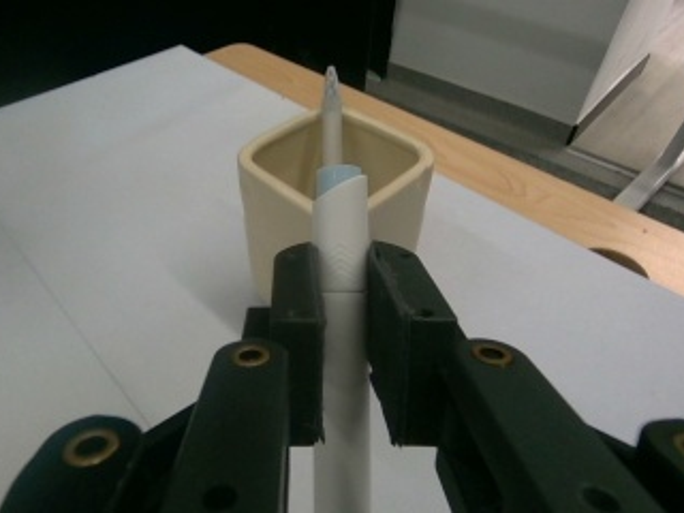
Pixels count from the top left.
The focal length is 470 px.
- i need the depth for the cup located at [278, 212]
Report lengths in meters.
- 0.220 meters.
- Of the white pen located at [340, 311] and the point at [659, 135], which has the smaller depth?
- The white pen located at [340, 311], it seems.
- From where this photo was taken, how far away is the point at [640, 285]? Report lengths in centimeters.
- 32.8 centimeters from the camera.
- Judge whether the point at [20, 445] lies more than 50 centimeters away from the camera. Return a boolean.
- False
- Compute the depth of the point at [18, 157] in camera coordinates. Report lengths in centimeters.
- The camera is 40.2 centimeters from the point at [18, 157].
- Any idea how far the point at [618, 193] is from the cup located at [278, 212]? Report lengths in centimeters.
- About 153.4 centimeters.
